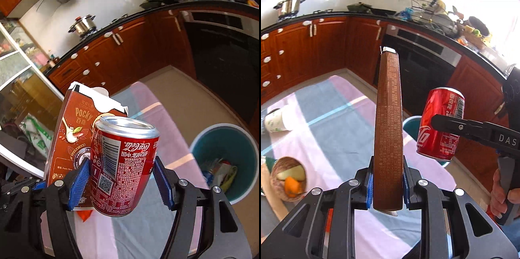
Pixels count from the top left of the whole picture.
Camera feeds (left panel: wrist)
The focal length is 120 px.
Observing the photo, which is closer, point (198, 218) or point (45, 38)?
point (198, 218)

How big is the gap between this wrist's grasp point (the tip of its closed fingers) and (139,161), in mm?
43

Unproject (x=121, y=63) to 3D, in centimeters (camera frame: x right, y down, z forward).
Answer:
(-7.8, -69.1, 114.9)

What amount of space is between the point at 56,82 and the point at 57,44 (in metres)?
0.662

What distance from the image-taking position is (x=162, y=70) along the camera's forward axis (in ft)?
4.239

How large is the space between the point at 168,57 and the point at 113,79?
0.688 m

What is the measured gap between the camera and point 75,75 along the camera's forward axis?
3.628ft

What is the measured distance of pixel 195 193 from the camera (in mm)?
65

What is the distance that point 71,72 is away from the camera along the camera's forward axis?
1.064m

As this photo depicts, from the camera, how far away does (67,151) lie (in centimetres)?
12.5

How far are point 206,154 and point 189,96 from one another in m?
0.742

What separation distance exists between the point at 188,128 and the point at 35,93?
1308 mm

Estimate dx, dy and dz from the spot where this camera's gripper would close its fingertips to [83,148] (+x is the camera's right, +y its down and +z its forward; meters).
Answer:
(-0.047, -0.013, 0.006)

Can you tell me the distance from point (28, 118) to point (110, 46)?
40.00 inches

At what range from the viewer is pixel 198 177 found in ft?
0.714

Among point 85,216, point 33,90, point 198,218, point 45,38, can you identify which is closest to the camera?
point 198,218

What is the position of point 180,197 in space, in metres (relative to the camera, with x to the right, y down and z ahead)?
(0.036, 0.046, 0.069)

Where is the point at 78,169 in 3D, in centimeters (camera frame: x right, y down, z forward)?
(-4.3, 3.5, 9.4)

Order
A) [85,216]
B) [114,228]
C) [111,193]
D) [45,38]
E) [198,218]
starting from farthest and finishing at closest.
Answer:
[45,38]
[85,216]
[114,228]
[198,218]
[111,193]

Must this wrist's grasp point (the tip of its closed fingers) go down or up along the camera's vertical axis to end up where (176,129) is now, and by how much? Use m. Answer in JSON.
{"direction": "up", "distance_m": 0.034}

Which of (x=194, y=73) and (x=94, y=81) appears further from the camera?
(x=94, y=81)

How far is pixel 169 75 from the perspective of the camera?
1.267 m

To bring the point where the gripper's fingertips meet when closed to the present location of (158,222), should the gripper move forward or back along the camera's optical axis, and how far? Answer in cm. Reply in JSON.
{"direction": "forward", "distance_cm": 6.6}

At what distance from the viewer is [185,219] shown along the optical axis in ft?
0.157

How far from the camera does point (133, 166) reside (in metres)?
0.089

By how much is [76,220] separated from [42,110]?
0.978 meters
